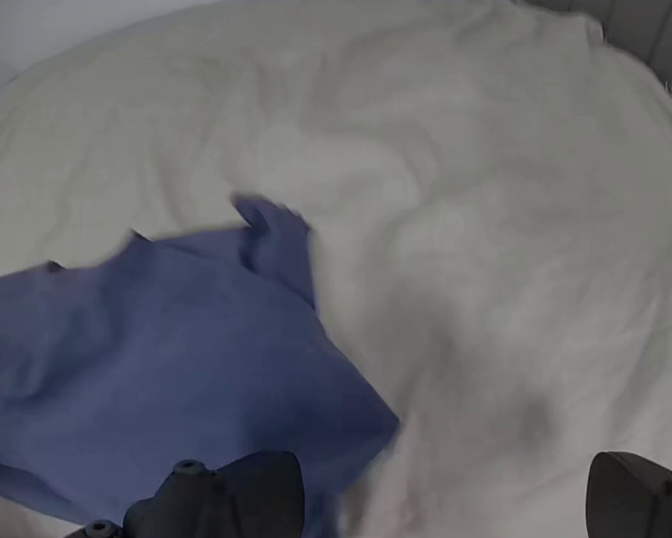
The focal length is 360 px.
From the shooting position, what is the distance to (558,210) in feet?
0.744

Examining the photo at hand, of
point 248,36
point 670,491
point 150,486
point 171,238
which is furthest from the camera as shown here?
point 248,36

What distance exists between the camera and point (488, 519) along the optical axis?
0.422ft

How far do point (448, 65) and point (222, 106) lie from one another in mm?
257

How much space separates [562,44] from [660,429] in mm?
557

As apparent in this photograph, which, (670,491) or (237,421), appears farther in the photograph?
(237,421)

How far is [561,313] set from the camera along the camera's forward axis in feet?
0.589

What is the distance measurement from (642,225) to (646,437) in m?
0.168

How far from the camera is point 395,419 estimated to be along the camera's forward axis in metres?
0.161

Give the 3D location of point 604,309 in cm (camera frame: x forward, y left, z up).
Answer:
(17.5, -15.9, -2.3)

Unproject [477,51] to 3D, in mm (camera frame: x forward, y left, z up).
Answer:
(407, -169, 298)

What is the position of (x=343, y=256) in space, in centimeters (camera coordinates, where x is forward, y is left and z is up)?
(22.4, -0.4, 0.8)

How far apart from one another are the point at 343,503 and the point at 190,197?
0.758 feet

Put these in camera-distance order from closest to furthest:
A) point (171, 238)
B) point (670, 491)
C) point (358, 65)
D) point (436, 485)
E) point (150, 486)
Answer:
1. point (670, 491)
2. point (436, 485)
3. point (150, 486)
4. point (171, 238)
5. point (358, 65)

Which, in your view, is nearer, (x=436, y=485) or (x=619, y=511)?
(x=619, y=511)

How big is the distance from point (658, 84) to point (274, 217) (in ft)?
1.682

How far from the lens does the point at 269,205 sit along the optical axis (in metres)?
0.253

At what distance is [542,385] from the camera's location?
0.158 m

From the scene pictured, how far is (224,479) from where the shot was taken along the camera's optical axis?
0.082 metres

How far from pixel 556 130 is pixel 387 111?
16.5cm

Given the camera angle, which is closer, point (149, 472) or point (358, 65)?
point (149, 472)

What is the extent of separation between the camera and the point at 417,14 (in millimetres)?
544

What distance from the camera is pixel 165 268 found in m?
0.230
